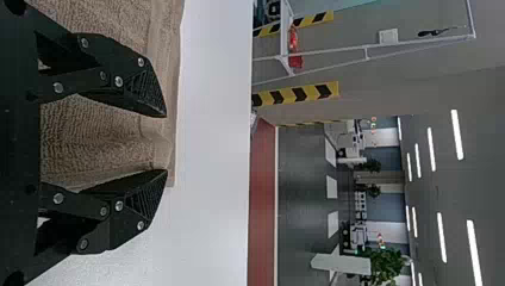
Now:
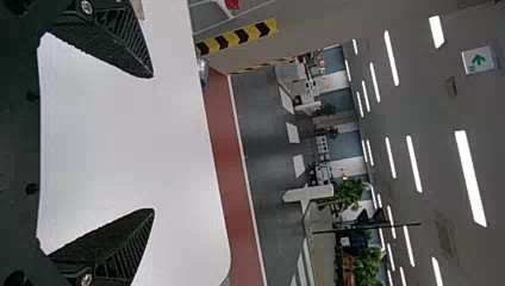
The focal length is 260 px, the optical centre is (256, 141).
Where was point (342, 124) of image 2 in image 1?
[385, 184]
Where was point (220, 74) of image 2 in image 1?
[269, 125]
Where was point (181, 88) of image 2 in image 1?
[219, 269]
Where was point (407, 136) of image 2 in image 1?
[469, 220]
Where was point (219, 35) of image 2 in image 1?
[276, 90]
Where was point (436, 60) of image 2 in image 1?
out of view
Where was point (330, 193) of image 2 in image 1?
[365, 269]
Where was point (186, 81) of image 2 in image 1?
[229, 249]
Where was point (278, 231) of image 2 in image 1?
out of view
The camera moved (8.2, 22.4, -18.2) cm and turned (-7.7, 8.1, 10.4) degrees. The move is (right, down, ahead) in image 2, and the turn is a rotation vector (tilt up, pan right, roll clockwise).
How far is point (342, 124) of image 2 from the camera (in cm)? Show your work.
Same point in image 1: (385, 184)
Lens distortion: small
With the camera's turn undone = (385, 184) rotated by (7.7, -8.1, -10.4) degrees = (343, 128)
Parallax in y = 128 - 124 = 4 px, too small to triangulate
Depth: about 1210.8 cm
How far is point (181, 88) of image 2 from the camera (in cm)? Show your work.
Same point in image 1: (219, 269)
Lens distortion: small
With the camera's turn undone = (219, 269) rotated by (7.7, -8.1, -10.4) degrees = (204, 238)
Parallax in y = 238 - 88 = 150 px
Pixels from centre = 238 - 141 = 97 px
Depth = (focal length * move down - pixels from centre * move ahead) / parallax = (260 * 22.4 - 97 * (-18.2)) / 150 = (5824 - (-1765.4)) / 150 = 7589.4 / 150 = 50.6 cm
